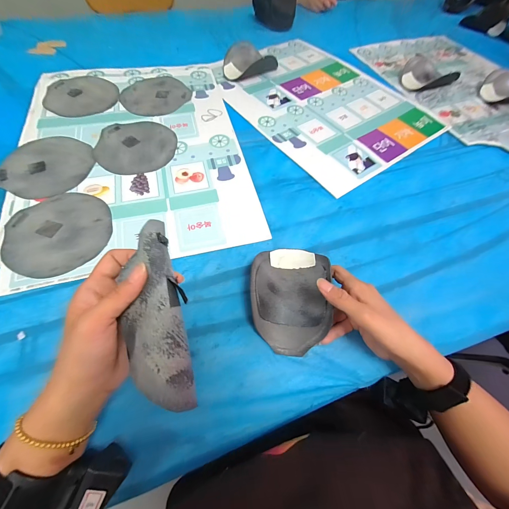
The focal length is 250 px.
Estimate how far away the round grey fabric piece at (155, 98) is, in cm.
56.8
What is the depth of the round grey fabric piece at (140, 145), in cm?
48.2
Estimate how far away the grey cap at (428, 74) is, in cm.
65.3
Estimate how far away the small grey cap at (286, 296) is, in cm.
32.8
